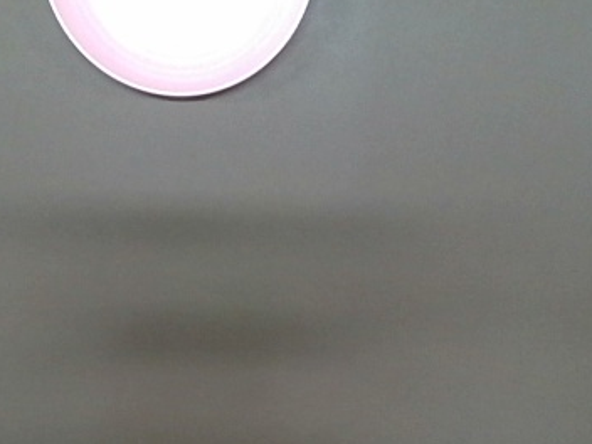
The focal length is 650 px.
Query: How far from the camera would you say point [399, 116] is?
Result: 20.8 inches from the camera.
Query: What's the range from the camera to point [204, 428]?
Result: Looks like 22.2 inches.
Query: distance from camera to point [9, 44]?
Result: The camera is 19.2 inches from point [9, 44].
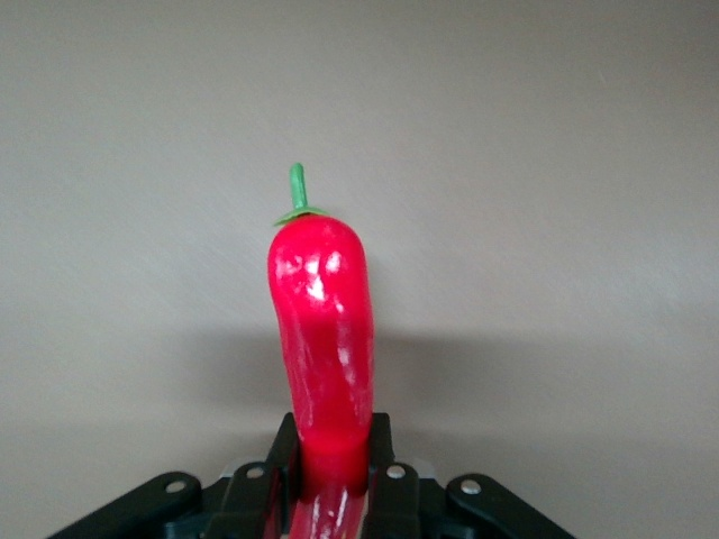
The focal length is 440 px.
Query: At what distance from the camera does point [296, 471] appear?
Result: That's 5.4 inches.
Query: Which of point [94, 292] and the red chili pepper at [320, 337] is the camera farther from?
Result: It would be point [94, 292].
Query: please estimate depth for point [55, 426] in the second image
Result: Looks like 7.1 inches.
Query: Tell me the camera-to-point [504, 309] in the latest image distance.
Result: Its depth is about 7.5 inches.
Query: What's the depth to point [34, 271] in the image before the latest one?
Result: 20.6 inches or so.
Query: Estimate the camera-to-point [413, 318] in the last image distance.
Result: That's 7.5 inches.
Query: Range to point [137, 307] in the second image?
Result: The camera is 7.3 inches from point [137, 307] in the second image.
